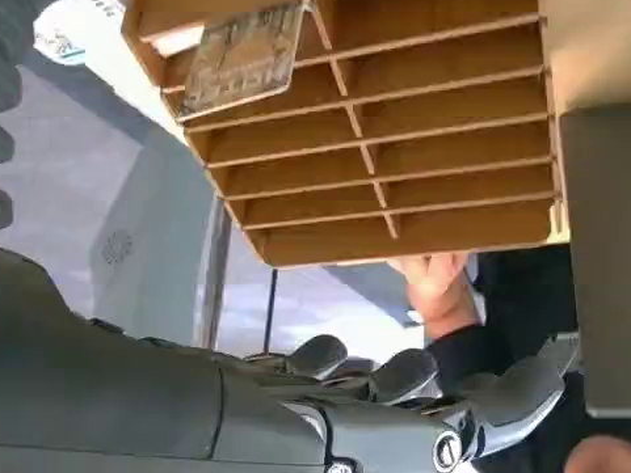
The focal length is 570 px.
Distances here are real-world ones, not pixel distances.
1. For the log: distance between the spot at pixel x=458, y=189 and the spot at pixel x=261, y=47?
About 14.2 cm.
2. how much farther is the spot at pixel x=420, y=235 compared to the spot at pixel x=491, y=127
About 4.7 cm.
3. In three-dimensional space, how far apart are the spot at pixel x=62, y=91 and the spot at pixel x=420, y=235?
About 171.1 cm.
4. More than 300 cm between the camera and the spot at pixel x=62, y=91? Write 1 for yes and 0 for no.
0
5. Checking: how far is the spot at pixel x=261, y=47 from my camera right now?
About 26.0 cm.
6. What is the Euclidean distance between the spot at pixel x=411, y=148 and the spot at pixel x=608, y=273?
About 13.3 cm.
